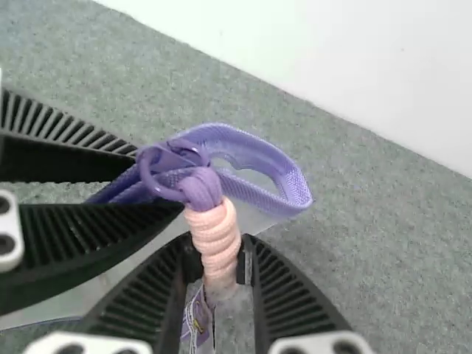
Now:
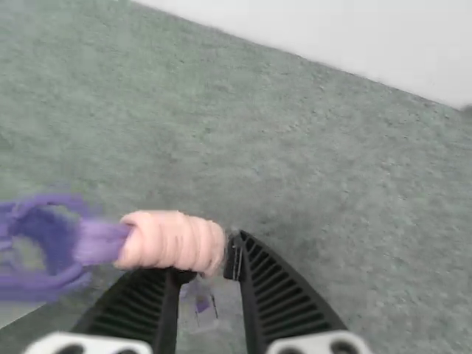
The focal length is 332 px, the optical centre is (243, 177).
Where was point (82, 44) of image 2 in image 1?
[228, 118]
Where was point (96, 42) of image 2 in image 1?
[237, 118]
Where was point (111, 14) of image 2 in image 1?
[250, 102]
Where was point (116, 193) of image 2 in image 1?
hidden
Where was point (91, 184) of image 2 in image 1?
hidden
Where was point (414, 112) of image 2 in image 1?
out of view
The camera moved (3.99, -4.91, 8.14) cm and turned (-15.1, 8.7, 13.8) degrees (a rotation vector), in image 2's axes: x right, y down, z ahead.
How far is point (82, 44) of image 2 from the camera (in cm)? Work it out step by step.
Same point in image 1: (228, 118)
Lens distortion: small
With the camera's turn undone = (228, 118) rotated by (15.1, -8.7, -13.8) degrees = (147, 32)
Parallax in x = 147 - 82 = 65 px
Pixels from centre = 147 - 243 = -96 px
Depth = (focal length * move right - pixels from centre * move ahead) / parallax = (332 * 3.99 - (-96) * 8.14) / 65 = (1324.68 - (-781.44)) / 65 = 2106.12 / 65 = 32.4 cm
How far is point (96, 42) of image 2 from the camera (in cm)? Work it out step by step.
Same point in image 1: (237, 118)
Lens distortion: small
With the camera's turn undone = (237, 118) rotated by (15.1, -8.7, -13.8) degrees = (157, 30)
Parallax in x = 157 - 96 = 61 px
Pixels from centre = 157 - 243 = -86 px
Depth = (focal length * move right - pixels from centre * move ahead) / parallax = (332 * 3.99 - (-86) * 8.14) / 61 = (1324.68 - (-700.04)) / 61 = 2024.72 / 61 = 33.2 cm
